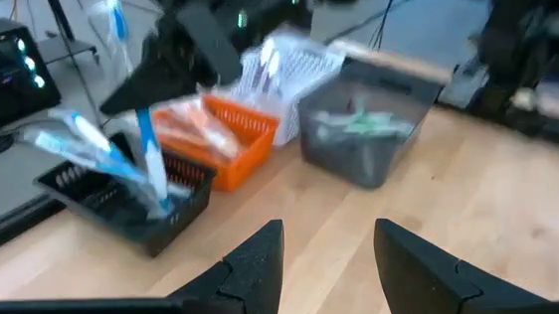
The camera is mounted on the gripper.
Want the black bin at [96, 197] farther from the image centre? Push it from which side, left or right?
Right.
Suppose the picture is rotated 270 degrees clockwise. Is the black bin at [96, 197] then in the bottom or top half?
Bottom.
